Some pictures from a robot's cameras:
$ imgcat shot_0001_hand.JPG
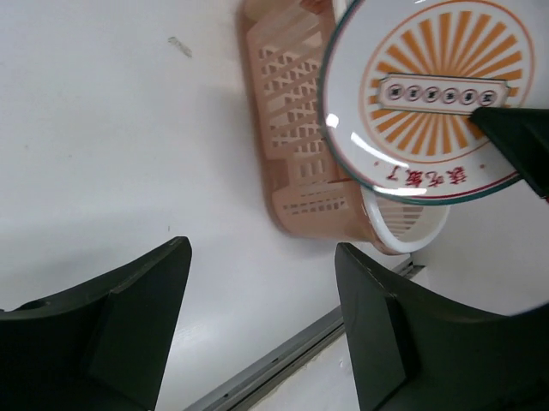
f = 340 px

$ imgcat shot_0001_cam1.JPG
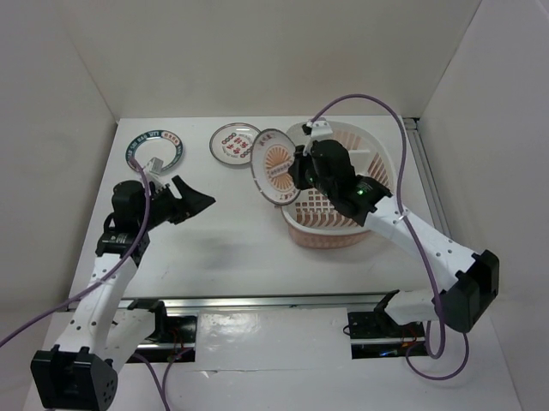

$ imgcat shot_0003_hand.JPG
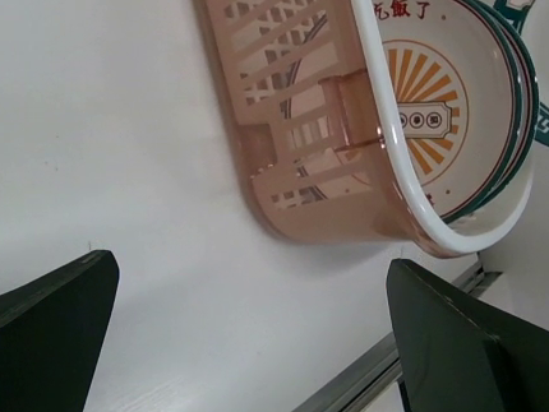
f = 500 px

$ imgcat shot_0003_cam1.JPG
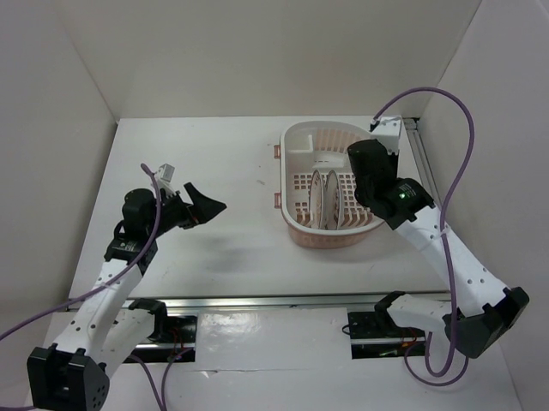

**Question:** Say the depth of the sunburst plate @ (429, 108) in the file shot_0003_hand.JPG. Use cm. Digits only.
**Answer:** 39.8

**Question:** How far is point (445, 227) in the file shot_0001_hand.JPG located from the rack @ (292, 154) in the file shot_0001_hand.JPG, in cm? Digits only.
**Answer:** 57.5

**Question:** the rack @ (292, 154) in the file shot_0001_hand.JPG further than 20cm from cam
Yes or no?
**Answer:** Yes

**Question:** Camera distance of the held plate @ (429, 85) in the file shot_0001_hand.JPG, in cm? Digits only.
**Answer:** 24.5

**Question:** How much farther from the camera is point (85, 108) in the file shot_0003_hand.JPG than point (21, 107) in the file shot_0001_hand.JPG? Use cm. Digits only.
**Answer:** 7.4

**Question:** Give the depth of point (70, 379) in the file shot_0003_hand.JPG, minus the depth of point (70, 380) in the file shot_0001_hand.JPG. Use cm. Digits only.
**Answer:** 5.1

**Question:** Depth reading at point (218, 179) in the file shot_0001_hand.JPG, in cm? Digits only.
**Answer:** 39.9

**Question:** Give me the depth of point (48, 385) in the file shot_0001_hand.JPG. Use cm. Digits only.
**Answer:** 6.3

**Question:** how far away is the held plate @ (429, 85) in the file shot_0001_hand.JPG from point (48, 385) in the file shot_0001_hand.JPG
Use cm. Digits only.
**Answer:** 27.0

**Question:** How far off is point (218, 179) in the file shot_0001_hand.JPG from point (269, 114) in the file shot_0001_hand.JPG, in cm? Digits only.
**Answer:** 10.5

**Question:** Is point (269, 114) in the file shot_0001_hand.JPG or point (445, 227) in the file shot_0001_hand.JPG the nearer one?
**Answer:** point (269, 114) in the file shot_0001_hand.JPG

